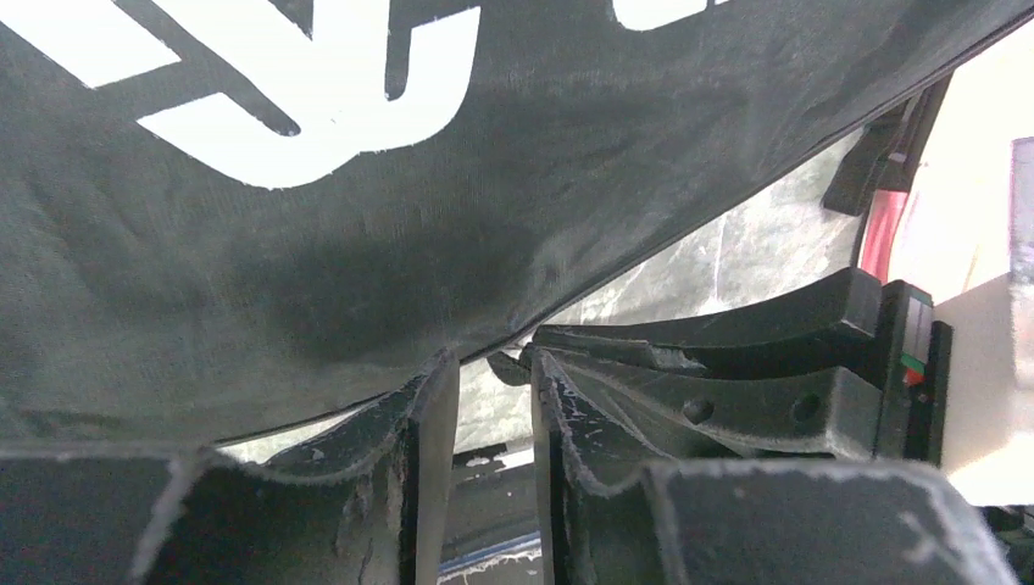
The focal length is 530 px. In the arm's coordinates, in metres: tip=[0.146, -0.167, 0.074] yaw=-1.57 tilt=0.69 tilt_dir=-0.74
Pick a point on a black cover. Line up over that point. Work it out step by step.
Black cover: pixel (366, 183)
Where the gripper would land: (444, 308)
Offset right in the image ≈ -0.023 m
Offset up in the image ≈ 0.045 m
Image right, in the arm's axes = (cos(yaw), sin(yaw)) = (cos(-1.57), sin(-1.57)) = (0.001, -1.000)
Image up, in the arm's axes = (-sin(yaw), cos(yaw)) = (1.000, 0.001)
Move = offset right * image right + offset up * image up = -0.023 * (0.001, -1.000) + 0.045 * (1.000, 0.001) = (0.045, 0.023) m
New position = tip + move = (0.146, -0.167) + (0.045, 0.023) = (0.191, -0.144) m
Length of the move = sqrt(0.045^2 + 0.023^2) = 0.051 m
Lined up already (within 0.02 m)? 0.051 >= 0.02, so no
